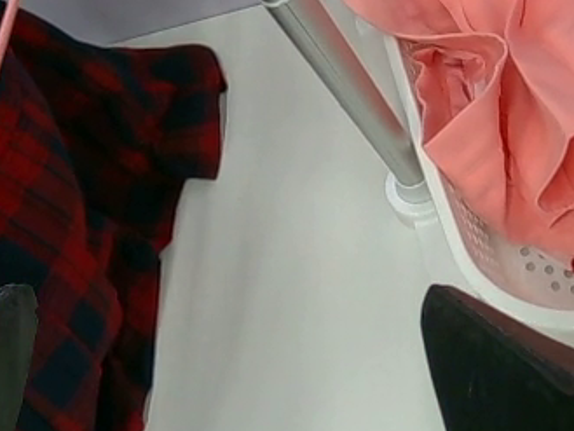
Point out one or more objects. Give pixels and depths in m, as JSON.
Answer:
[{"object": "skirt", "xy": [54, 220], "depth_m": 0.466}]

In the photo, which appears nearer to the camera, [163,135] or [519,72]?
[519,72]

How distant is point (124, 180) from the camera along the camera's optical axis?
0.623 meters

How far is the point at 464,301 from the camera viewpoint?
5.17 inches

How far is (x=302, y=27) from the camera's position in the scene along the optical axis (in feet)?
1.135

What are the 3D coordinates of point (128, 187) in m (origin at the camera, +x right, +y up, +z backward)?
(-0.148, 0.026, -0.625)

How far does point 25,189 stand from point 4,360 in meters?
0.343

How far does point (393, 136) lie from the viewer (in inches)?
17.65

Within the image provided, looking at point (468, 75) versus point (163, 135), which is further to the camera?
point (163, 135)

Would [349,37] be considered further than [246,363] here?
Yes

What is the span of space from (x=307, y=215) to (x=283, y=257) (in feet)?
0.135

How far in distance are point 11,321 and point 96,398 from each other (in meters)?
0.414

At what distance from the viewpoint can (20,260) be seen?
1.452 ft

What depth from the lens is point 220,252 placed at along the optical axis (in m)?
0.600

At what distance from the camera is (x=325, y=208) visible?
575 mm

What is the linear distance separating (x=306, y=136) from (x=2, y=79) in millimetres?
273

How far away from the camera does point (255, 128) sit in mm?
640

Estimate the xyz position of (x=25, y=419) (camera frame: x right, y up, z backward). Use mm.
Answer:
(-178, -139, -452)
